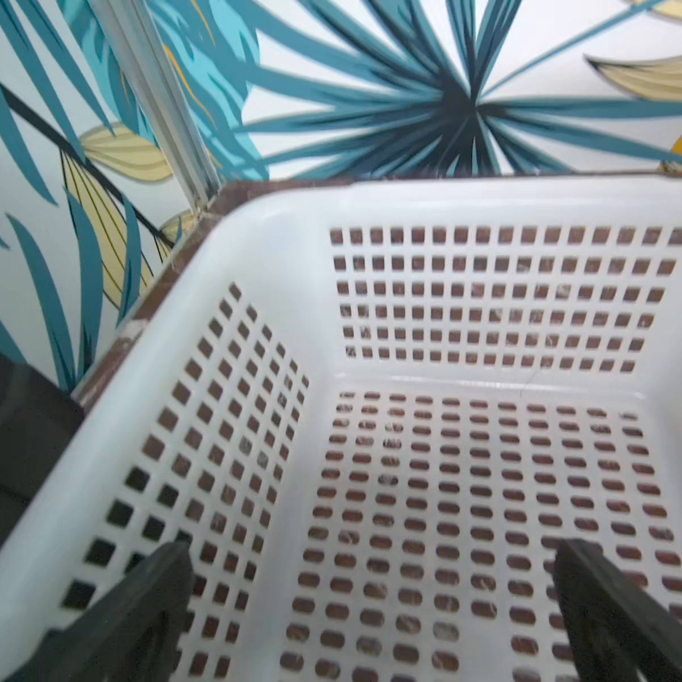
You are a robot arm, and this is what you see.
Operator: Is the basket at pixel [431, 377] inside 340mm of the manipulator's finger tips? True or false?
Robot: True
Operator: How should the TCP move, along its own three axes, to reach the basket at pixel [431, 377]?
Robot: 37mm to the right, 40mm down, 142mm forward
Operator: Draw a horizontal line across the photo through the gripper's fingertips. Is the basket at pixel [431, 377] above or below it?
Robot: Above
